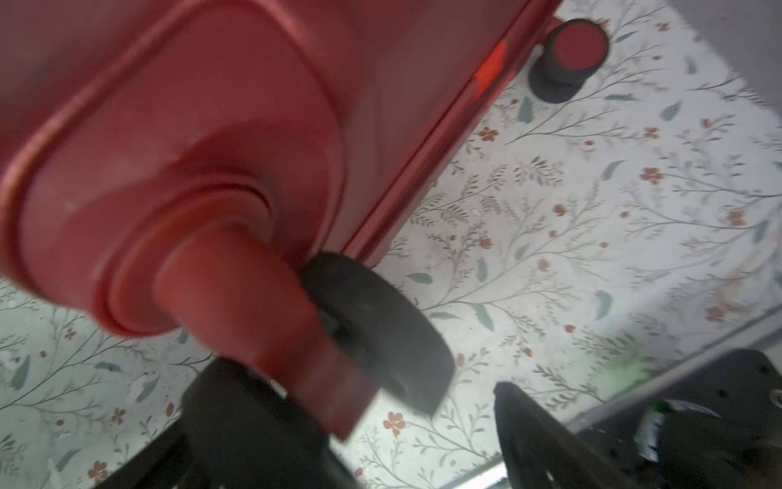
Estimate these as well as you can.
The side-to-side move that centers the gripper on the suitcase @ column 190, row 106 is 3cm to the left.
